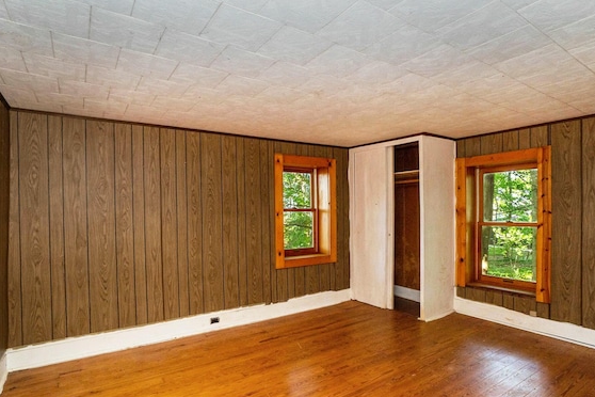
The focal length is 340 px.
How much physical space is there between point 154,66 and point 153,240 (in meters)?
2.09

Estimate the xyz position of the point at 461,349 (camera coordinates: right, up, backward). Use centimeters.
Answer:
(165, -153, -344)

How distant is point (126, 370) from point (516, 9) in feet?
12.4

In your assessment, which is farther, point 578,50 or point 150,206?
point 150,206

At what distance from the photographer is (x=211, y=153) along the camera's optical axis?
4.04m

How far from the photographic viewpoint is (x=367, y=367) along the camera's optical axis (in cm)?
304

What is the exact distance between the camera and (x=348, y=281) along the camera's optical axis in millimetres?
5252

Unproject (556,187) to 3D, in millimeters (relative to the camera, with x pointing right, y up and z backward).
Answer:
(2863, 122, -3828)

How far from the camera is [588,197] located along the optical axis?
11.9ft

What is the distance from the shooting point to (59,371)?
9.59 feet

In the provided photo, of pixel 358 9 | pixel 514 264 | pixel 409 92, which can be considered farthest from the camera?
pixel 514 264

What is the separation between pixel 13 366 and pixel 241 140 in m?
3.20

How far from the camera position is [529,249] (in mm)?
4154

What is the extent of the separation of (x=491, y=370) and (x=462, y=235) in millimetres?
1944

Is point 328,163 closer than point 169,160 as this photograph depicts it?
No

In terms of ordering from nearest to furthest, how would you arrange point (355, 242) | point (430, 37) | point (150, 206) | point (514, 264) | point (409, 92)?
point (430, 37), point (409, 92), point (150, 206), point (514, 264), point (355, 242)

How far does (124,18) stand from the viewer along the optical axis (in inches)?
63.3

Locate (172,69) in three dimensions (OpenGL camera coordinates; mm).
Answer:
(-836, 854, -2220)

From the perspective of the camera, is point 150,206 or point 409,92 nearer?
point 409,92

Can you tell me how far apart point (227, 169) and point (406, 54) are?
2.64 metres

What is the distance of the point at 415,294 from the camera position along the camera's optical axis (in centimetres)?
545

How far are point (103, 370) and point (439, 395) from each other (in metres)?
2.86

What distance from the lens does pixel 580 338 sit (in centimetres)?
360
